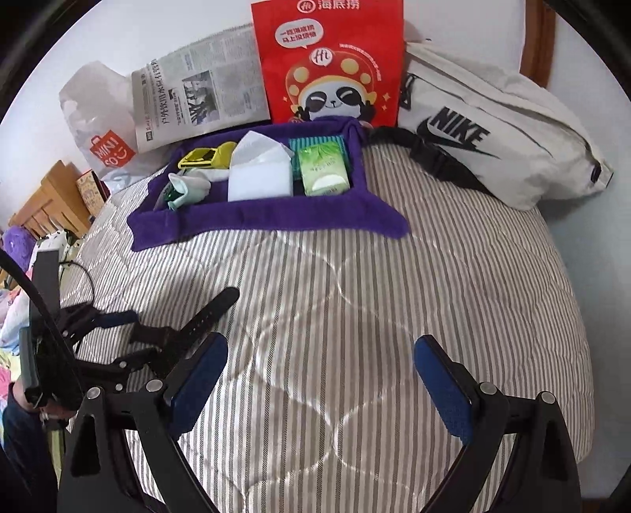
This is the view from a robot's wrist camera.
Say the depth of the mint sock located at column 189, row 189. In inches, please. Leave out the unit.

11.0

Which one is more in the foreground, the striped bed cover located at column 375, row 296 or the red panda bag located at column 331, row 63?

striped bed cover

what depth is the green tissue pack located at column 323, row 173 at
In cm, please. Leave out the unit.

27.9

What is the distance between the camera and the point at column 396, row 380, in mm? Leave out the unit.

188

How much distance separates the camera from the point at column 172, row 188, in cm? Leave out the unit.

28.7

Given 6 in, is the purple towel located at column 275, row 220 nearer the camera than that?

No.

